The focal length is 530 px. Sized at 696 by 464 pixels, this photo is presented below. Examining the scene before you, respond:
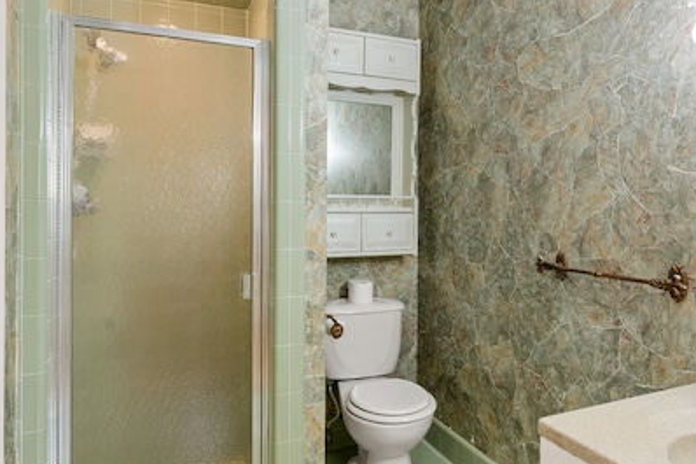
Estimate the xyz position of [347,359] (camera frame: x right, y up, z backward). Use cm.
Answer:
(1, -61, -261)

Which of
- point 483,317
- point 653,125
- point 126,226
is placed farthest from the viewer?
point 483,317

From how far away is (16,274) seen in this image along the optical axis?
1703 millimetres

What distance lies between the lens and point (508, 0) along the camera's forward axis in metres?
2.21

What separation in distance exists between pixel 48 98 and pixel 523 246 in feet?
5.81

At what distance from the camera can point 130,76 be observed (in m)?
1.88

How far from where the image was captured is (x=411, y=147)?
2906 mm

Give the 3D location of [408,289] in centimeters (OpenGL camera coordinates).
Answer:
(35, -32, -300)

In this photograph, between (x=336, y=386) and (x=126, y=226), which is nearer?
(x=126, y=226)

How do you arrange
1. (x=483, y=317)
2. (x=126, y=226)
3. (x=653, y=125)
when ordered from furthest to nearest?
(x=483, y=317)
(x=126, y=226)
(x=653, y=125)

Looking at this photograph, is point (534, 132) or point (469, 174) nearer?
point (534, 132)

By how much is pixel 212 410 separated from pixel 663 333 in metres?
1.54

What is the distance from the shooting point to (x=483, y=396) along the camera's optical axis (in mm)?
2433

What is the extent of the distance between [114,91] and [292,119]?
59 centimetres

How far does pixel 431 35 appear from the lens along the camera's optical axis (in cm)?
286

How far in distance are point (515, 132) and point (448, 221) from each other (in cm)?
68

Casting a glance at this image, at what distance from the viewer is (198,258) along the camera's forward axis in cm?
196

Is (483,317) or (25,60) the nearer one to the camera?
(25,60)

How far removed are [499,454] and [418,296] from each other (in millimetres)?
959

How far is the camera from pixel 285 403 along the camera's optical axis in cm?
195

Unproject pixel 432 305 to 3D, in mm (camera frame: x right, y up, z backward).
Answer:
(468, -397, -2872)

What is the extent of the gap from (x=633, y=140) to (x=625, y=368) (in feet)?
2.43

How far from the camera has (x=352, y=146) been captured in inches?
115
